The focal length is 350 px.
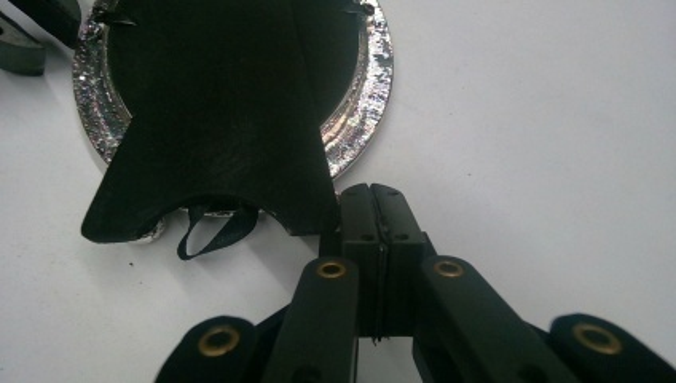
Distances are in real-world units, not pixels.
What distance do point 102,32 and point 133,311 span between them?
109 mm

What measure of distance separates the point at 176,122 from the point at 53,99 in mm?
61

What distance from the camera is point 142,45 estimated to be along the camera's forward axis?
13.0cm

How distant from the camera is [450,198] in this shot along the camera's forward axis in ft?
0.41

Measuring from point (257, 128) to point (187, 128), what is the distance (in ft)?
0.07

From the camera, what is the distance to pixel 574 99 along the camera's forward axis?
6.12 inches

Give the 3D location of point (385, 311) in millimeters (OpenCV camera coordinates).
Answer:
(10, 27, 76)

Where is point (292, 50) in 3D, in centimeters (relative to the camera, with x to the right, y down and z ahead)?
(-1.7, -5.4, 13.4)

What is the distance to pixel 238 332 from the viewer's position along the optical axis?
0.06 metres

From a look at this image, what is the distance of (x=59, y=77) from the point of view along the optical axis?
5.35 inches

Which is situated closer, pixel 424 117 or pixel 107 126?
pixel 107 126

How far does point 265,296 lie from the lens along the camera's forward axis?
4.02 inches

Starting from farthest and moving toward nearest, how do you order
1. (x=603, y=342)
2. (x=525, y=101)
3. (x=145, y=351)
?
1. (x=525, y=101)
2. (x=145, y=351)
3. (x=603, y=342)

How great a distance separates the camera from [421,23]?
0.17 metres

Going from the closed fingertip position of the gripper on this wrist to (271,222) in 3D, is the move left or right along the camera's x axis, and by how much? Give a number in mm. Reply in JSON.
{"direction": "left", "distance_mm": 30}

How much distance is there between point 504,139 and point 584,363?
0.11 metres

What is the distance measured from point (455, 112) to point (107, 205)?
0.416 feet

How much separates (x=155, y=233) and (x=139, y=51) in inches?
2.79

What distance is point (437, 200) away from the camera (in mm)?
123

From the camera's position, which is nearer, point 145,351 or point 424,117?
point 145,351

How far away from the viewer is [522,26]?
178 mm

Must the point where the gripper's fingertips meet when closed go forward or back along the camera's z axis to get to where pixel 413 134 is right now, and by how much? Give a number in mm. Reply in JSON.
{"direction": "forward", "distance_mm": 25}

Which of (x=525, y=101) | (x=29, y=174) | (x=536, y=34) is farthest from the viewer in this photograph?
(x=536, y=34)

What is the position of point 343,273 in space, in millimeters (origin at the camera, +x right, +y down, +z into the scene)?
(1, 16, 69)

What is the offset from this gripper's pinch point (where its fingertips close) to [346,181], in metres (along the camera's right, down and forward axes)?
(-0.006, -0.010, 0.010)

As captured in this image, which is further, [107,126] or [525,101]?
[525,101]

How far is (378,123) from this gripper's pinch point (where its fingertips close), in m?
0.04
